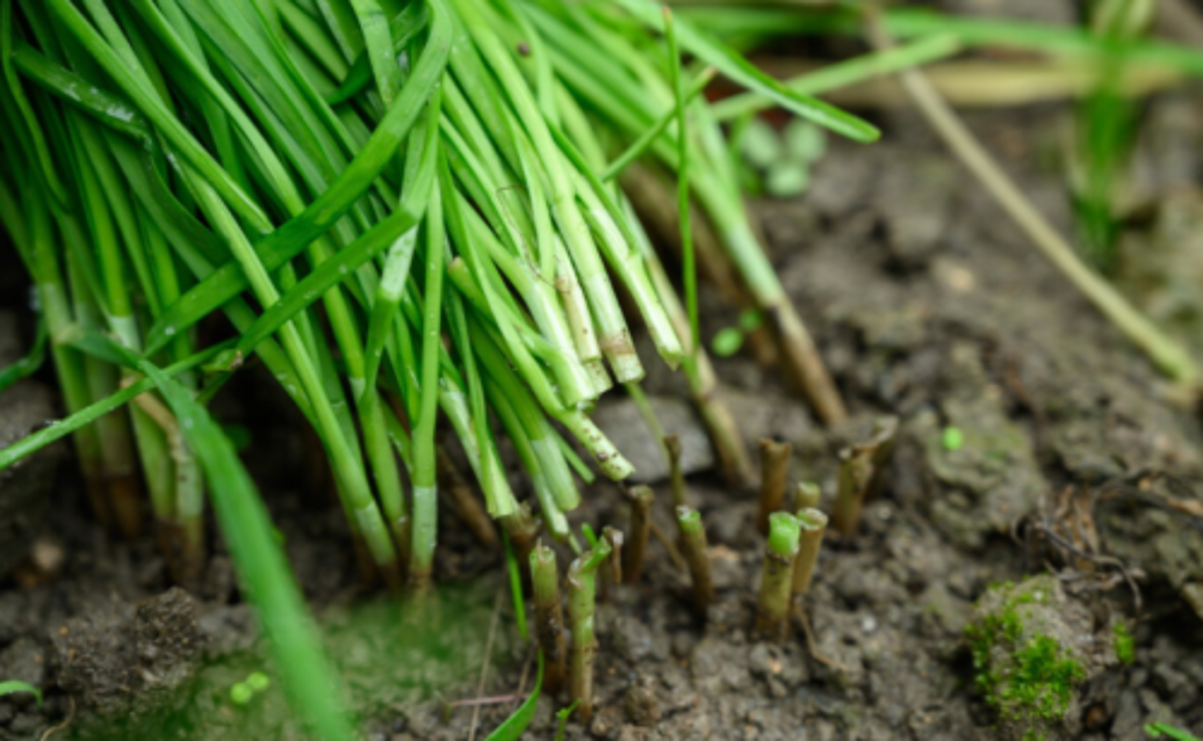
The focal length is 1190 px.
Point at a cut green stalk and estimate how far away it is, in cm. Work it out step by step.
Position in the image: (429, 407)
Edge pixels: (419, 585), (434, 191)
Apparent span = √((434 − 419)² + (585 − 191)²) = 394 px
Actual span ≈ 6.9 cm
Distance from the camera = focal length × actual span / apparent span = 1190 × 6.9 / 394 = 20.8 cm
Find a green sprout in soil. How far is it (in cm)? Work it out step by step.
Position in the image: (585, 619)
Edge pixels: (581, 715), (588, 530)
Apparent span = √((588 − 581)² + (715 − 530)²) = 185 px
Actual span ≈ 3.1 cm
Distance from the camera = focal length × actual span / apparent span = 1190 × 3.1 / 185 = 19.9 cm
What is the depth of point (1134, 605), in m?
0.226
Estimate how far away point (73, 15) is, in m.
0.192
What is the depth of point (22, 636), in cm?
22.3
